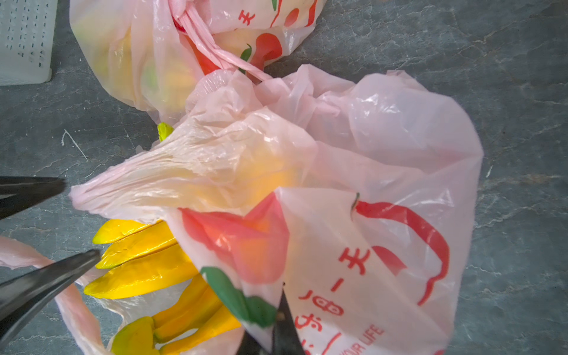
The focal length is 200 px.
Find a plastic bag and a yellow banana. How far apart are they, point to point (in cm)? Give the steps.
Plastic bag: pixel (152, 45), depth ≈ 17.4 cm
Yellow banana: pixel (121, 255), depth ≈ 17.2 cm
Difference across the image ≈ 17.3 cm
Depth difference = 17.4 − 17.2 = 0.2 cm
Straight-line distance = √(difference across the image² + depth difference²) = √(17.3² + 0.2²) = 17.3 cm
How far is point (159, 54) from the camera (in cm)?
17.4
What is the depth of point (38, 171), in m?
0.320
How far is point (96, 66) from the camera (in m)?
0.216
